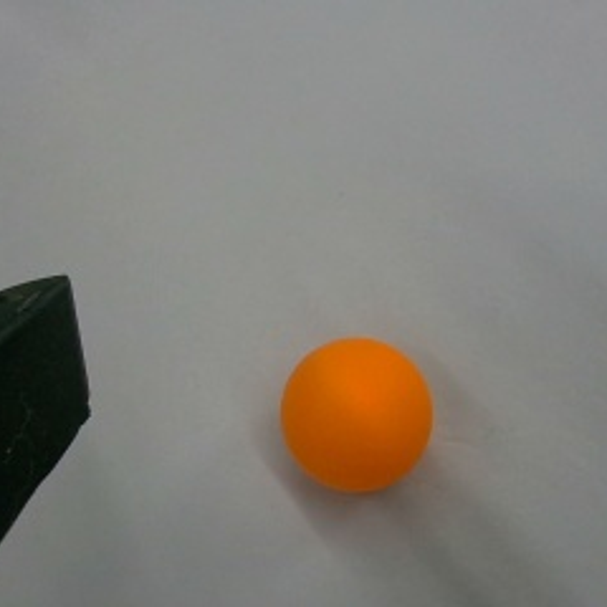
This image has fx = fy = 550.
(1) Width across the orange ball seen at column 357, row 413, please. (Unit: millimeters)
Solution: Roughly 38mm.
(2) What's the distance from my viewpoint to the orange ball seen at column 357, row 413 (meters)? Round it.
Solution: Roughly 0.13m.
